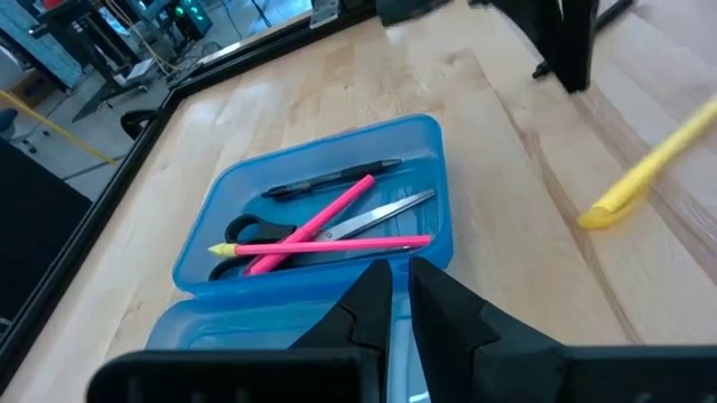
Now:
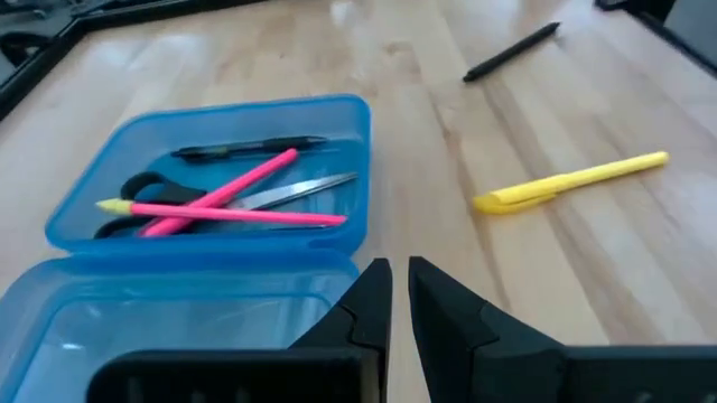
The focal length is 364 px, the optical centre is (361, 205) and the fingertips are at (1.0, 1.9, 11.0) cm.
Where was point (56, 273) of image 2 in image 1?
[185, 314]
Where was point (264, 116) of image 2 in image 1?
[338, 148]
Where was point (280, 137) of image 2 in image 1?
[356, 165]
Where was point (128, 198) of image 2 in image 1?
[232, 241]
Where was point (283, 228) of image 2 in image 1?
[370, 254]
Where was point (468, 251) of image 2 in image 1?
[571, 260]
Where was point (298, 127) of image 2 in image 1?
[371, 152]
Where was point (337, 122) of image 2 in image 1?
[408, 142]
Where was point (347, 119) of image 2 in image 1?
[417, 137]
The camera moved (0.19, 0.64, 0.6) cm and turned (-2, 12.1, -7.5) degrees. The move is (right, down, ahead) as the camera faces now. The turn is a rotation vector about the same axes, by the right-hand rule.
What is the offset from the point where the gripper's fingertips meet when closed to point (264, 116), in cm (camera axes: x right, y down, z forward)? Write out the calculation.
Same point in image 1: (338, 148)
Lens distortion: small, but the parallax is too slight for a reliable depth
Depth by eye ≈ 30.6 cm
Right of the camera = (x - centre x) · depth / focal length = (264 - 361) · 30.6 / 364 = -8.2 cm
Down from the camera = (y - centre y) · depth / focal length = (116 - 205) · 30.6 / 364 = -7.5 cm
Offset = (right, down, depth) - fingertips = (-8.2, -7.5, 30.6) - (1.0, 1.9, 11.0) = (-9.2, -9.4, 19.6) cm
Between the fingers? no
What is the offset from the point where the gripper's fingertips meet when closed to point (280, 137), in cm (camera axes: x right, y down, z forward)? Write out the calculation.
Same point in image 1: (356, 165)
Lens distortion: small
Without the rotation = (356, 165) rotated by (2, -12.1, 7.5) degrees = (284, 145)
Parallax in y = 145 - 137 = 8 px, too small to triangulate
Depth by eye ≈ 31.5 cm
Right of the camera = (x - centre x) · depth / focal length = (280 - 361) · 31.5 / 364 = -7.0 cm
Down from the camera = (y - centre y) · depth / focal length = (137 - 205) · 31.5 / 364 = -5.9 cm
Offset = (right, down, depth) - fingertips = (-7.0, -5.9, 31.5) - (1.0, 1.9, 11.0) = (-8.0, -7.8, 20.5) cm
Between the fingers? no
